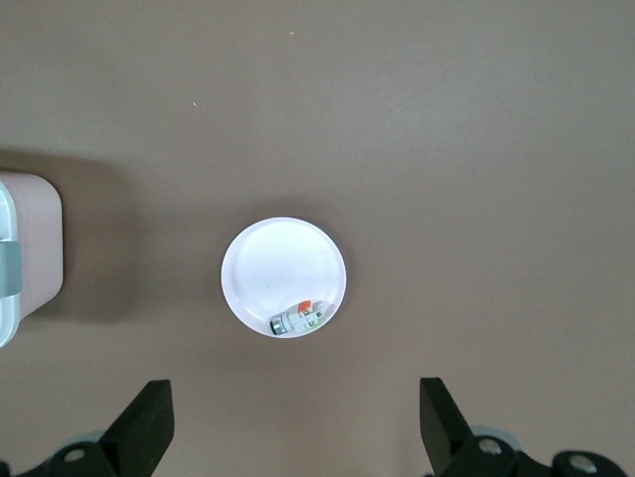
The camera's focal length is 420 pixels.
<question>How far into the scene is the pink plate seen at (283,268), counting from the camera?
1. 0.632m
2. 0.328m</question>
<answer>1</answer>
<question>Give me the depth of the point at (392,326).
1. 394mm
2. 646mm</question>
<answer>2</answer>
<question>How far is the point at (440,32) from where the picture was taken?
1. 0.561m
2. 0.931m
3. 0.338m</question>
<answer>1</answer>
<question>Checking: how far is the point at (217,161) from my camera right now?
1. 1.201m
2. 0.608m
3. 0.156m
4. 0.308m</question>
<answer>2</answer>
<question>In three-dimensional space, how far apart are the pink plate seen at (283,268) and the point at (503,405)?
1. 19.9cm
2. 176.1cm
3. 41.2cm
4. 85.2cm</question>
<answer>3</answer>
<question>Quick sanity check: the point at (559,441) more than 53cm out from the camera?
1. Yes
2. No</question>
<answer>1</answer>
